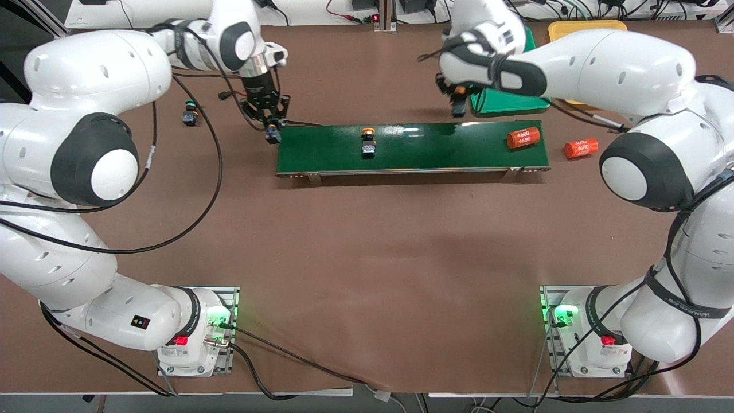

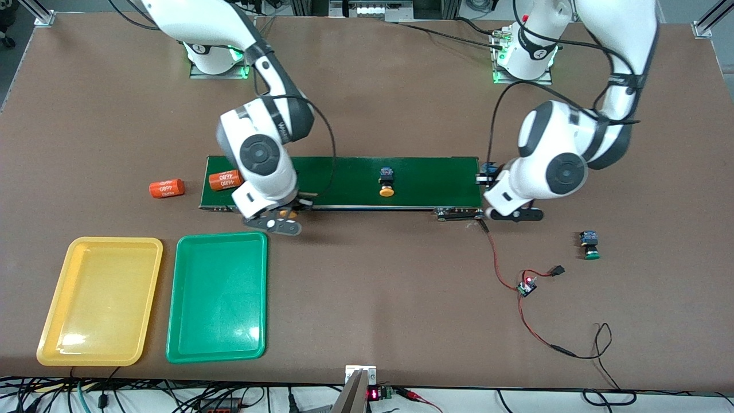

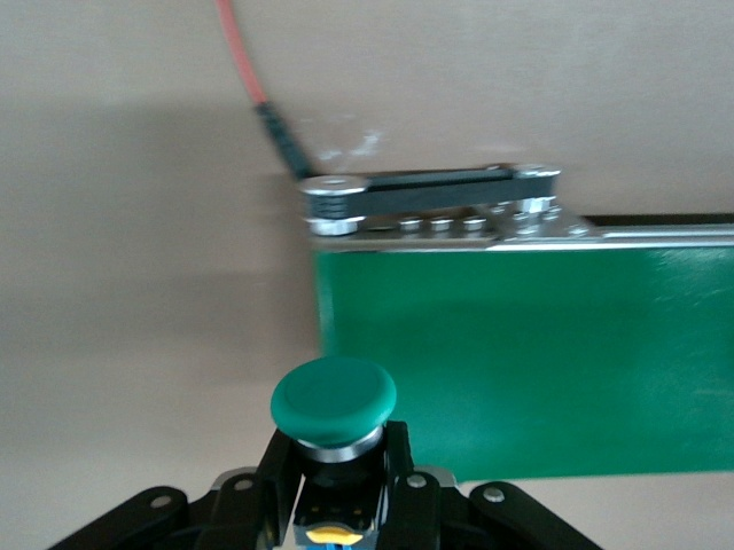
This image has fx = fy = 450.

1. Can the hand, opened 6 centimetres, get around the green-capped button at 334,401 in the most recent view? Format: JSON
{"answer": true}
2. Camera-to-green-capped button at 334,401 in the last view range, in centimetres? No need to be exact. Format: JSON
{"answer_cm": 13}
